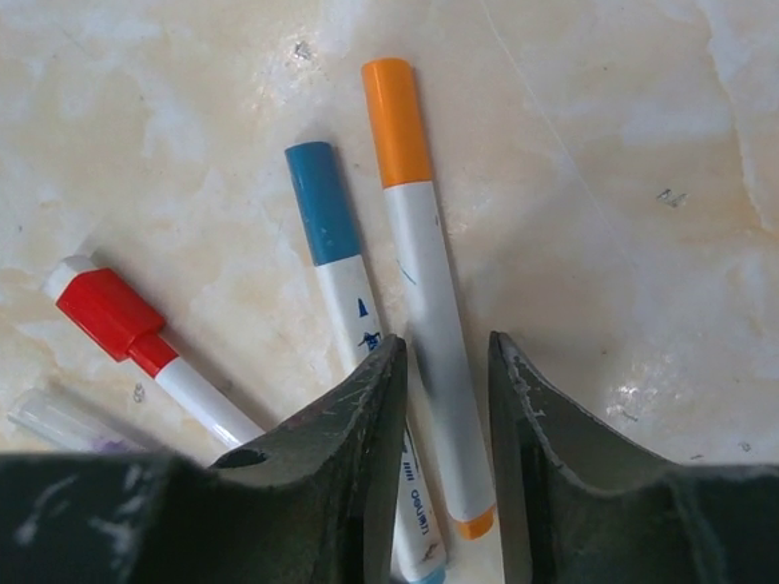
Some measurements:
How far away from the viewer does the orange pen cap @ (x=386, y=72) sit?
It's roughly 14.0 centimeters from the lens.
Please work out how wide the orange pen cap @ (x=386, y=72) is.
Probably around 1.2 centimeters.
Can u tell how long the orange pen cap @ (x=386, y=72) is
Around 3.0 centimeters, longest side.
